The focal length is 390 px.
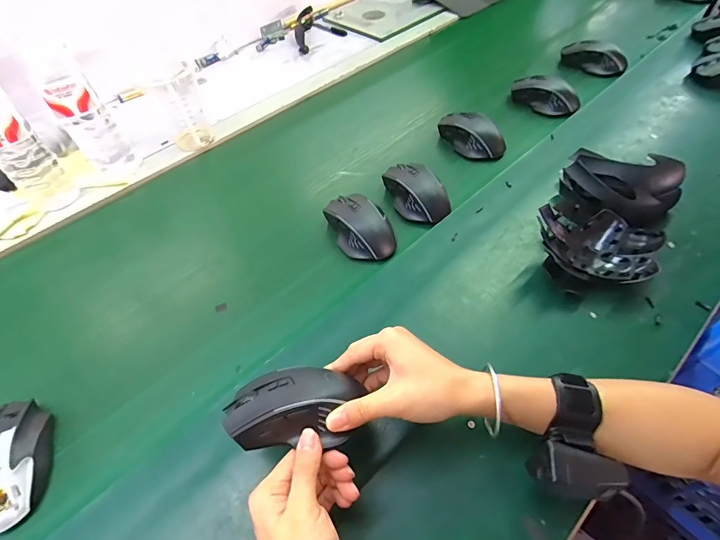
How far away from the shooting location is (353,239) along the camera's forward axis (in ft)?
1.647

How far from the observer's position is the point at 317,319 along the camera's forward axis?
461mm

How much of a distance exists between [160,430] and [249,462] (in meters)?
0.105

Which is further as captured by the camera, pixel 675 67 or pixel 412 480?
pixel 675 67

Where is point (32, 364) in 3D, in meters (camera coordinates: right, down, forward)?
(-0.588, 0.169, 0.706)

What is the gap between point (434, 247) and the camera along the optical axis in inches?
19.53

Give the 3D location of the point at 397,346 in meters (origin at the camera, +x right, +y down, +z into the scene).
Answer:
(0.031, 0.063, 0.325)

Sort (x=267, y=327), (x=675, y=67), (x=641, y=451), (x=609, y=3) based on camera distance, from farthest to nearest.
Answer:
(x=609, y=3), (x=675, y=67), (x=267, y=327), (x=641, y=451)

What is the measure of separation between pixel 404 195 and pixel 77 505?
0.486m

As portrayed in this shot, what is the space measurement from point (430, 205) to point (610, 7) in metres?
1.083

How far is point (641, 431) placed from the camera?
313 mm

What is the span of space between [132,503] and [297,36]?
902 millimetres

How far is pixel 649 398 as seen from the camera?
1.037 feet

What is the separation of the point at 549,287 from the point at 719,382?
0.672 ft

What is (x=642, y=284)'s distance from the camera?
0.430 m

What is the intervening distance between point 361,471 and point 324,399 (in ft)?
0.331

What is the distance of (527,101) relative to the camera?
2.273 ft

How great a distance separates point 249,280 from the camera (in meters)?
0.931

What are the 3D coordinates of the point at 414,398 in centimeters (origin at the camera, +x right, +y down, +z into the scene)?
(4.2, 9.9, 30.3)

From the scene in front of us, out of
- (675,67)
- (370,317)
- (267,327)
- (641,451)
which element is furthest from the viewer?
(675,67)

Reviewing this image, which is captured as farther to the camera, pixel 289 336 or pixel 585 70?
pixel 585 70

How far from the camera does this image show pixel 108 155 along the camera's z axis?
63.8cm

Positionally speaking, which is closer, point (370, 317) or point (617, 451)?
point (617, 451)
